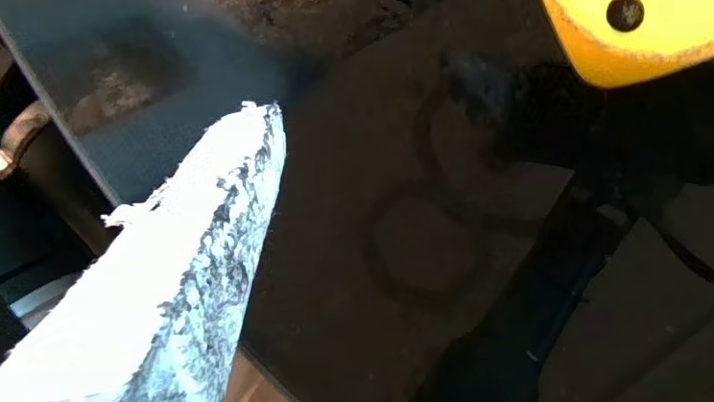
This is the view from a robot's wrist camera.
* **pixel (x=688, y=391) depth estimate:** 0.191 m.
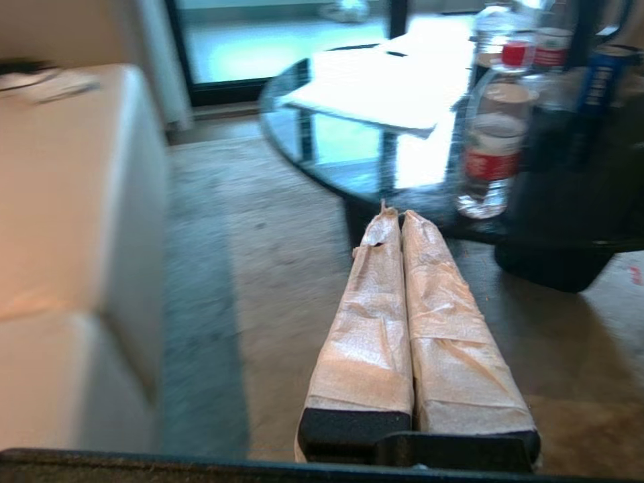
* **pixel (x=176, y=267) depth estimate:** 1.196 m.
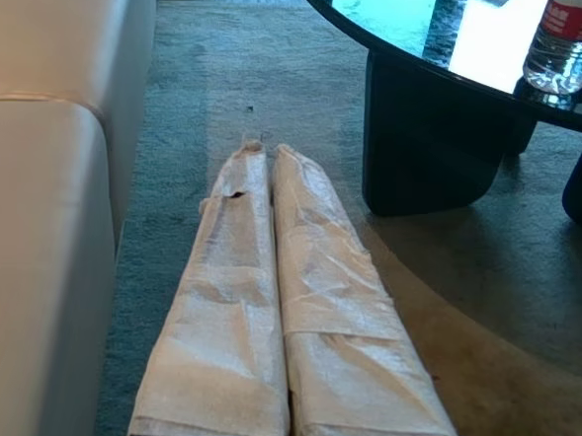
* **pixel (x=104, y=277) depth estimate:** 0.677 m.
